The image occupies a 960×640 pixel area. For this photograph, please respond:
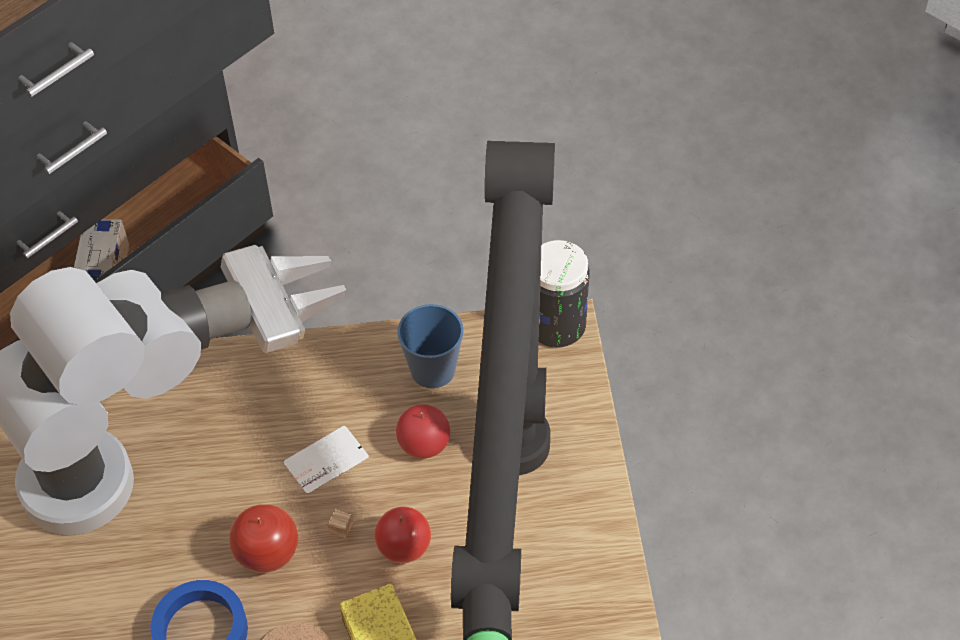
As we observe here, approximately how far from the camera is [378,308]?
2781mm

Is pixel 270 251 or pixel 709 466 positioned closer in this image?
pixel 709 466

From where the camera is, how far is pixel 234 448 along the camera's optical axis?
1.893 meters

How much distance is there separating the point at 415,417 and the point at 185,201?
1202 mm

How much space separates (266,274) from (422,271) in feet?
3.173

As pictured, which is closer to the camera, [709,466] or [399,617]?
[399,617]

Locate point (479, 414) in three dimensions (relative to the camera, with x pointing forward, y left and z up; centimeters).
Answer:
(162.2, 0.1, -9.5)

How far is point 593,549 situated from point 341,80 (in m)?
1.540

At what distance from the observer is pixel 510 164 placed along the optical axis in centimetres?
159.8

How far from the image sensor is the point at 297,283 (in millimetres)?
2816

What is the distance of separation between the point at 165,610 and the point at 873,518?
4.056 ft

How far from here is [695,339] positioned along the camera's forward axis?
8.964 ft

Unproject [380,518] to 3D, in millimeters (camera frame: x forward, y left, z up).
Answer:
(1785, 111, -221)

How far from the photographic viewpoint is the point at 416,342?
1944 mm

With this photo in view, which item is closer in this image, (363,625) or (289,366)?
(363,625)

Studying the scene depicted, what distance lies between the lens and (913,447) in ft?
8.527

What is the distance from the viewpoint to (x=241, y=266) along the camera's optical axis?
1.871 meters
